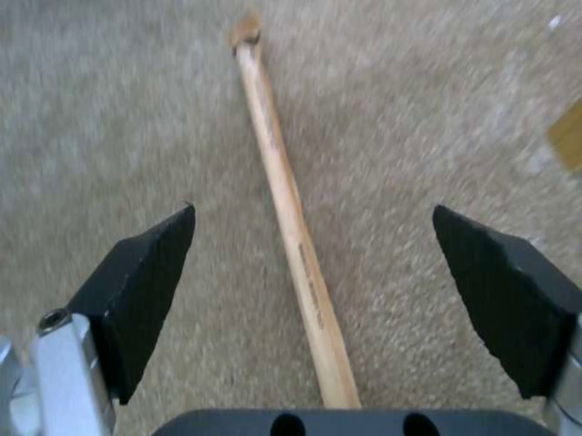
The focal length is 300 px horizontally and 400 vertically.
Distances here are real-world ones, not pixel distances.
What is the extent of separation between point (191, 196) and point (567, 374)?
0.226 m

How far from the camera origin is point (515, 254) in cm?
8.8

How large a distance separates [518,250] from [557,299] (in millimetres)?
19

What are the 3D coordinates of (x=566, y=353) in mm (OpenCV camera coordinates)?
(66, 24, 71)

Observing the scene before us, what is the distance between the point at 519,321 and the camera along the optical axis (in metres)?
0.082

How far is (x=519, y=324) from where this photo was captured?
0.082 metres

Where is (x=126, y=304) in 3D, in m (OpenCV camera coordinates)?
(-0.045, 0.017, 0.079)

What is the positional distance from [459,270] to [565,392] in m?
0.044

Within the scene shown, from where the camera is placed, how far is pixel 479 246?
0.324 ft

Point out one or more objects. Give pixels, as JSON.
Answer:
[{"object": "stick", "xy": [272, 145]}]

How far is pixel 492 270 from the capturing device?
93mm

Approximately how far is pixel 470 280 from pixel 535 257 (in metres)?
0.021

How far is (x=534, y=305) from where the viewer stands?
0.077 meters

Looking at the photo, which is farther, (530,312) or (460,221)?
(460,221)

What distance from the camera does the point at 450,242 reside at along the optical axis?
11.5 cm

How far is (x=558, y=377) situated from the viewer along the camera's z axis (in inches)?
2.87
